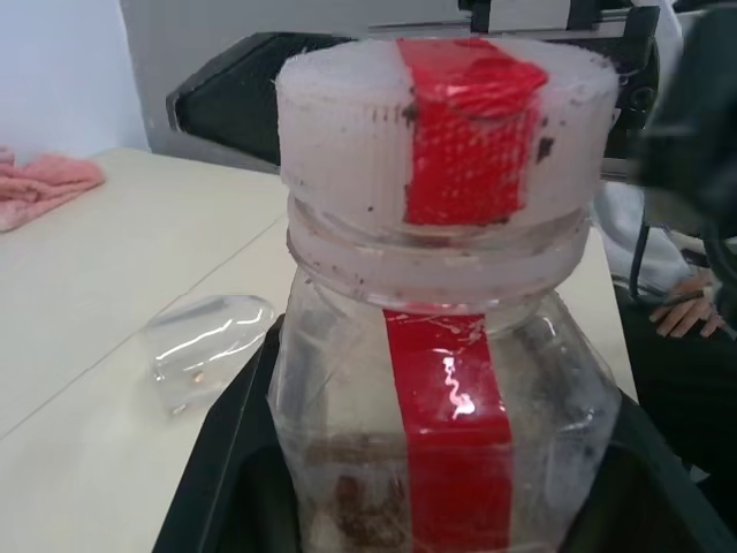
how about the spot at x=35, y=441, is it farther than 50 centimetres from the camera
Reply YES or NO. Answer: NO
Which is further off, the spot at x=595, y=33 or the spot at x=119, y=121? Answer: the spot at x=119, y=121
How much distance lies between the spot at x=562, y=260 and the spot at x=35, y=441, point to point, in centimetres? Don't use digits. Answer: thirty-three centimetres
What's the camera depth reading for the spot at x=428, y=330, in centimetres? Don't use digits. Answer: six centimetres
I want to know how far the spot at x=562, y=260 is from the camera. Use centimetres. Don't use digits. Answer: six centimetres
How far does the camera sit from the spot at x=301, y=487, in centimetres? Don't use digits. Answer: six centimetres
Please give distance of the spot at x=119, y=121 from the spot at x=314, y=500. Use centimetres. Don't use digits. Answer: eighty-nine centimetres
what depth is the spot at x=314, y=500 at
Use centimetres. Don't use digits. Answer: six centimetres
